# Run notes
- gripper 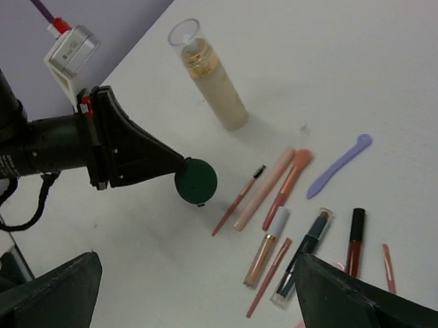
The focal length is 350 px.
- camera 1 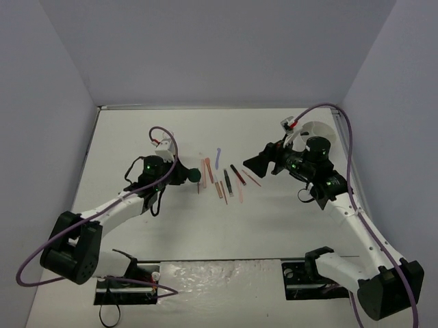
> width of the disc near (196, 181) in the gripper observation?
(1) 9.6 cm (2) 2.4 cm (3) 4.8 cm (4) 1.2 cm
(3)
